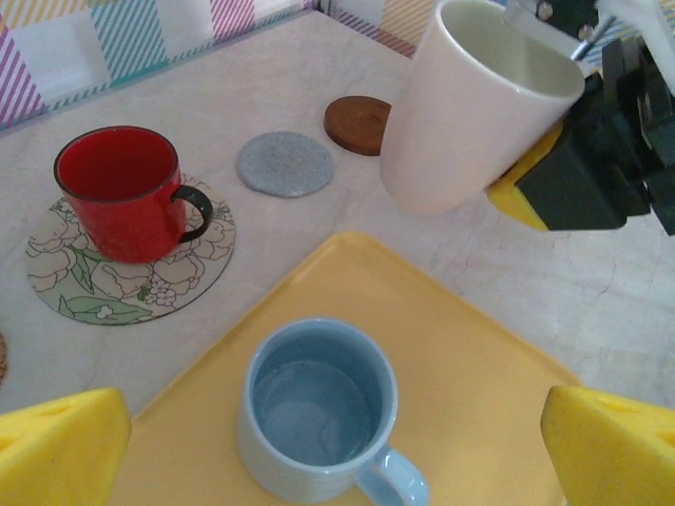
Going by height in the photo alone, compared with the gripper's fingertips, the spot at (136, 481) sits lower.
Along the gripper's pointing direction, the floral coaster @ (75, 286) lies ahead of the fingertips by 23.2 centimeters.
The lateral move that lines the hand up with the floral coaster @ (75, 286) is 21.6 centimeters to the left.
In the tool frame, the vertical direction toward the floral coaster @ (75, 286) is down.
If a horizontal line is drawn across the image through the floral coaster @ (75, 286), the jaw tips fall below it.
